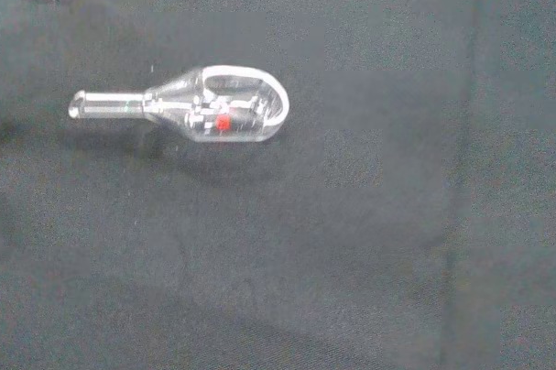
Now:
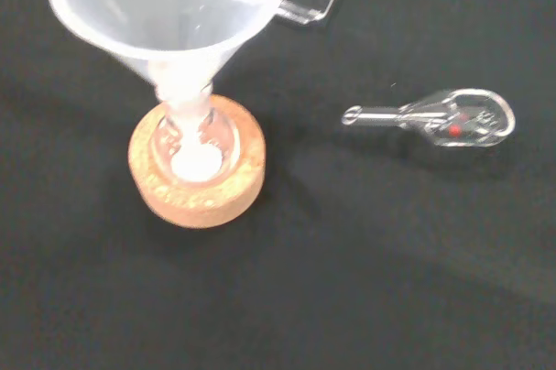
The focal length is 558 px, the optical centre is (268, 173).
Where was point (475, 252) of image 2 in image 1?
[232, 276]
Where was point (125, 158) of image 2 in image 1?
out of view
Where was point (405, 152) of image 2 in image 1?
[155, 151]
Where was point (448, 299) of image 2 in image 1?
[186, 345]
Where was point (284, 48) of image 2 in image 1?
[10, 25]
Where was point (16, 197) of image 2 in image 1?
out of view
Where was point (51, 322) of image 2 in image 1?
out of view
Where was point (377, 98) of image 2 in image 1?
[128, 85]
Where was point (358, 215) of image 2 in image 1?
[77, 237]
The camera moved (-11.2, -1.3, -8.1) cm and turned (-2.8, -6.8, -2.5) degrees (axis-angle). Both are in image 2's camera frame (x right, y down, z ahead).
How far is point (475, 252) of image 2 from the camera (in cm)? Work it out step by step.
Match in image 1: (232, 276)
Lens distortion: small
With the camera's turn undone = (232, 276) rotated by (2.8, 6.8, 2.5) degrees = (294, 248)
Shift in x = 294 - 475 = -181 px
Pixels from centre = 294 - 268 = 26 px
Depth = (focal length * move right - pixels from centre * move ahead) / shift = (558 * (-11.2) - 26 * (-8.1)) / (-181) = (-6249.6 - (-210.6)) / (-181) = -6039 / (-181) = 33.4 cm
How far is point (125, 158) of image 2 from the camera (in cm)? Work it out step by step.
Match in image 1: out of view, so can't triangulate
Estimated depth: about 35.6 cm
